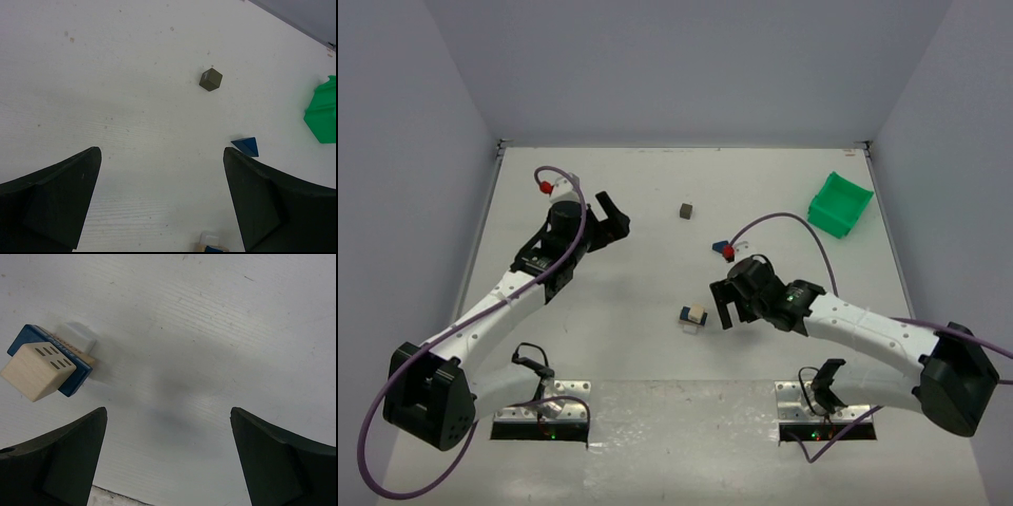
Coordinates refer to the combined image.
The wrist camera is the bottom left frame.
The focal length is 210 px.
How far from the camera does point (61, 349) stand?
6.47 inches

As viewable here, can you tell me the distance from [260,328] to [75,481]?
0.19 meters

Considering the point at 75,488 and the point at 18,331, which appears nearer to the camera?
the point at 75,488

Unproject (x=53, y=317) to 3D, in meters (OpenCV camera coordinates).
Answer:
(-0.113, -0.063, 0.196)

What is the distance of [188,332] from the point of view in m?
0.20

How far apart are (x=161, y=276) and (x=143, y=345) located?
6.6 centimetres

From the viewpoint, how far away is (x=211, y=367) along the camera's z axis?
207mm

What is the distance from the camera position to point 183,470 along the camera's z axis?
9.21 inches

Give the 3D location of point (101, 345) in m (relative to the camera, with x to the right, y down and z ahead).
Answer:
(-0.069, -0.037, 0.202)

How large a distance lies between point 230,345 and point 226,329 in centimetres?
1.7

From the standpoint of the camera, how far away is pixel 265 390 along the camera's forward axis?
21.3cm

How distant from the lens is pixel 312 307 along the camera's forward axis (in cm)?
19.4

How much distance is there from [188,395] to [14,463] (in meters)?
0.17

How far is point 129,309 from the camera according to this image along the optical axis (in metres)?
0.19

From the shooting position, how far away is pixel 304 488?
0.07 meters

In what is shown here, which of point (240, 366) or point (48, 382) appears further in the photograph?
point (240, 366)

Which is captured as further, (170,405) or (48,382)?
(170,405)
